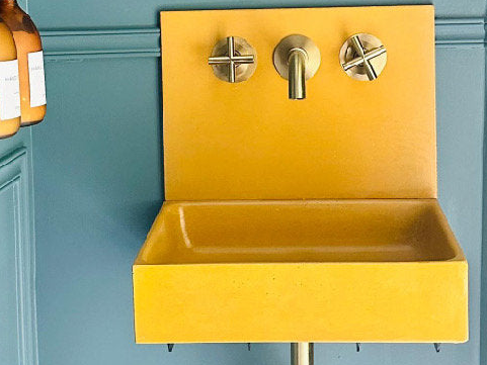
Relative to the camera, the sink basin bowl sits at a depth of 4 ft.
Measured in 3D, the distance from the sink basin bowl seen at [300, 272] to pixel [279, 116] is 1 ft.
From the viewpoint of this photo, pixel [331, 197] is 5 ft away.
